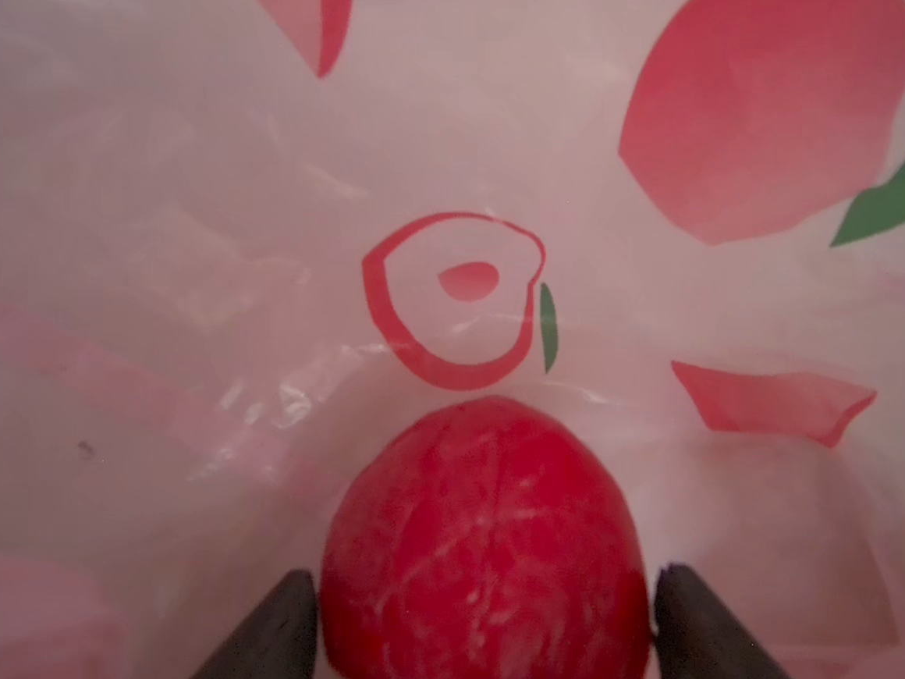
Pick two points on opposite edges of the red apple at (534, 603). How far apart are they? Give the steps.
Actual size ≈ 5.7 cm
Opposite edges: (349, 491), (645, 671)
Size in pixels = √((645 - 349)² + (671 - 491)²) = 346 px
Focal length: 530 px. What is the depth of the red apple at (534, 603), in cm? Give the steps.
Depth = focal length · actual size / size in pixels = 530 · 5.7 / 346 = 8.7 cm
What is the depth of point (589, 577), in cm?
8.3
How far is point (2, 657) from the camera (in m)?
0.107
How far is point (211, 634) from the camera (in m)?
0.116
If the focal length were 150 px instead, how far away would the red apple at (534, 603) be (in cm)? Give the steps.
Depth = focal length · actual size / size in pixels = 150 · 5.7 / 346 = 2.5 cm
